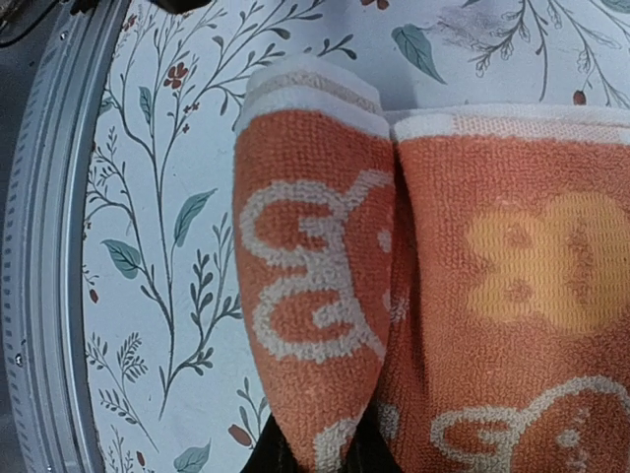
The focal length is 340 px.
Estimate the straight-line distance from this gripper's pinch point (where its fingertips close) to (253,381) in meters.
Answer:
0.031

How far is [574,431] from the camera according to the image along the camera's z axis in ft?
0.203

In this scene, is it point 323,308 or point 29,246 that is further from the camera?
point 29,246

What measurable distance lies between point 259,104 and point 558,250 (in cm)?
8.4

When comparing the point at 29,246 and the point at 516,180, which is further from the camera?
the point at 29,246

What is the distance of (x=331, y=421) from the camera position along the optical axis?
0.063m

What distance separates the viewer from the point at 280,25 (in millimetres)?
131

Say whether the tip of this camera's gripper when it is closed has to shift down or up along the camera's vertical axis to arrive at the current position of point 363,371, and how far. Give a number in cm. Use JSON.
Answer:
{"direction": "up", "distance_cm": 2.2}

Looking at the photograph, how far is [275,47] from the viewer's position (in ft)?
0.424

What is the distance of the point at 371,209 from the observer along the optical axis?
0.259ft

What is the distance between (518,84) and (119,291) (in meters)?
0.189

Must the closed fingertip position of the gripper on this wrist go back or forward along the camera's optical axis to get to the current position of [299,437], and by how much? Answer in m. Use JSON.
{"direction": "back", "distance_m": 0.030}

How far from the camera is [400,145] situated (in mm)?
90

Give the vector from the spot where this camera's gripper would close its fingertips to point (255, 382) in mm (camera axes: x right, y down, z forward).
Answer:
(-23, 1, 19)

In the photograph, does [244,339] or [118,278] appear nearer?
[244,339]

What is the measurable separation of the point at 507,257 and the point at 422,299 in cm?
2.5

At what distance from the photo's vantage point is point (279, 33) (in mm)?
130

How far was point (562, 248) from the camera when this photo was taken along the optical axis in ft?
0.237

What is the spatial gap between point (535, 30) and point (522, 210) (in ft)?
0.266

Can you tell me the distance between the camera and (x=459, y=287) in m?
0.081

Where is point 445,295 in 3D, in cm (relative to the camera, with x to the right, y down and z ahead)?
(3.4, 1.6, 8.3)

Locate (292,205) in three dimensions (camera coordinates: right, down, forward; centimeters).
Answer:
(-0.5, -0.6, 6.8)

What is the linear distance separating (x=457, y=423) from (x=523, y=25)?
0.463ft

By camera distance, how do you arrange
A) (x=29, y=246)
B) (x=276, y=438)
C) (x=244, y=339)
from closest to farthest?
(x=276, y=438)
(x=244, y=339)
(x=29, y=246)

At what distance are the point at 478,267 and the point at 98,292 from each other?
0.168 metres

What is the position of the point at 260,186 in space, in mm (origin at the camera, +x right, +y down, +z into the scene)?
(-12, -10, 69)

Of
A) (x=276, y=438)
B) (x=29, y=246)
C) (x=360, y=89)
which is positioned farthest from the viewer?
(x=29, y=246)
